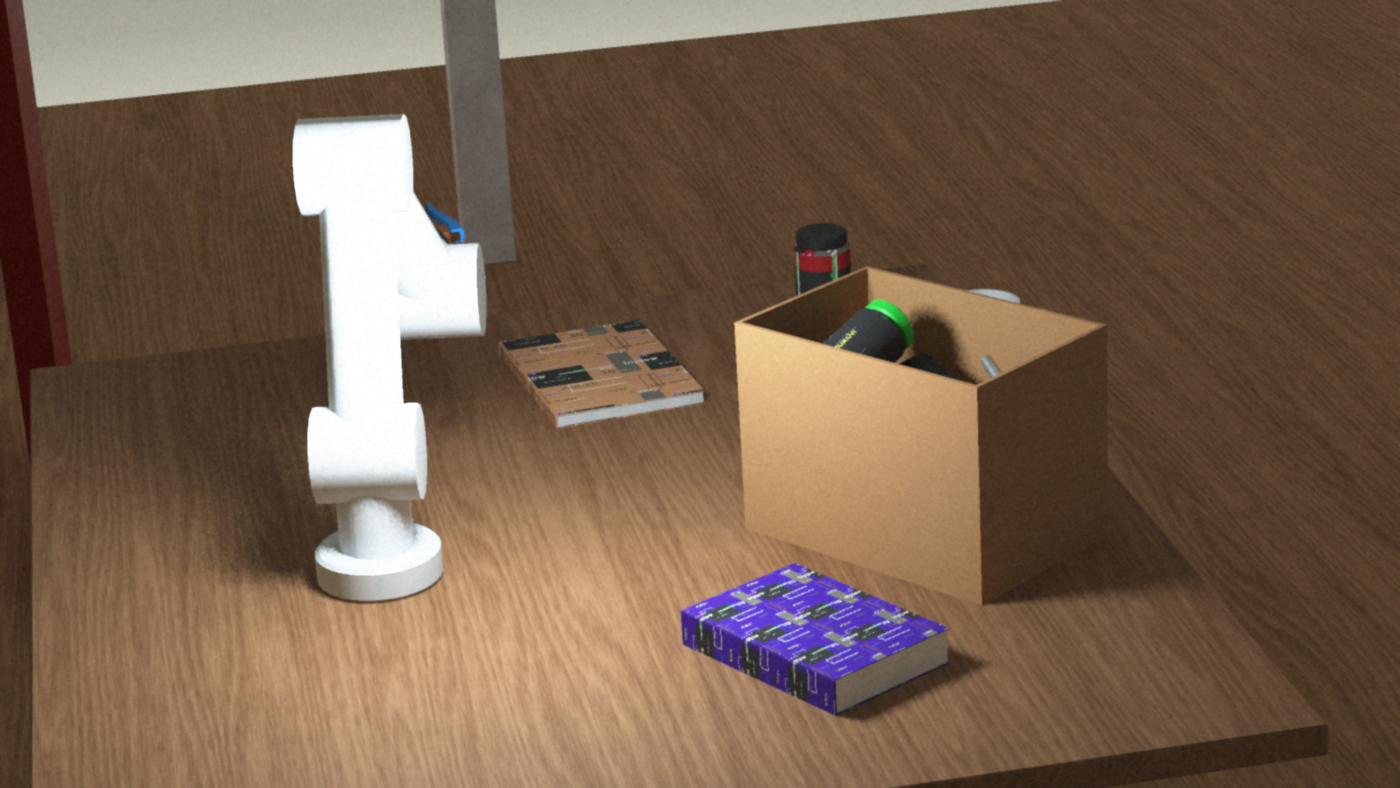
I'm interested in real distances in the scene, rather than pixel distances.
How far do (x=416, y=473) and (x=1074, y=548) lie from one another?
63.9 centimetres

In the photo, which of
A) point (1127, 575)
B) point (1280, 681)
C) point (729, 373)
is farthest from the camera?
point (729, 373)

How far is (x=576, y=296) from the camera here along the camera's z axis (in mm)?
6031

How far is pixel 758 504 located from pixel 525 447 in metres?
0.358

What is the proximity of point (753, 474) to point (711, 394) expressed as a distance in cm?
38.9

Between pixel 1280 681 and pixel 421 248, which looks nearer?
pixel 1280 681

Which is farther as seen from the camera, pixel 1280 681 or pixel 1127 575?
pixel 1127 575

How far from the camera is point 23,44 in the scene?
4.982m

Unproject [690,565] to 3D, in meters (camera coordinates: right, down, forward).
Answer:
(-0.009, 0.168, 3.062)

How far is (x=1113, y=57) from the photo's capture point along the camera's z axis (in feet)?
24.254

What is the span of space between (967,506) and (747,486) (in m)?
0.284

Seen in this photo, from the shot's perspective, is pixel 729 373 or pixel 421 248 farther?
pixel 729 373

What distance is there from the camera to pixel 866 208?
6.437 meters

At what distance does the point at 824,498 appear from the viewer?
9.990 ft

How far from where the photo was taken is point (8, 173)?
4563 millimetres

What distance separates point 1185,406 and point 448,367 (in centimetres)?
206.5

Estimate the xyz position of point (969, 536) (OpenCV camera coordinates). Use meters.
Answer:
(0.252, 0.133, 2.926)

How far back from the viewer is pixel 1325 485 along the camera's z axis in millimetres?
5001

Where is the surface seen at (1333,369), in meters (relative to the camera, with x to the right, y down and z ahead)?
(1.105, -0.043, 5.465)

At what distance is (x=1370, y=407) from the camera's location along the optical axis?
5294 mm

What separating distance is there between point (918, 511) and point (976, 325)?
239mm

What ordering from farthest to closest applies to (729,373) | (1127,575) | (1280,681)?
(729,373), (1127,575), (1280,681)

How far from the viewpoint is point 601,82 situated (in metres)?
7.430
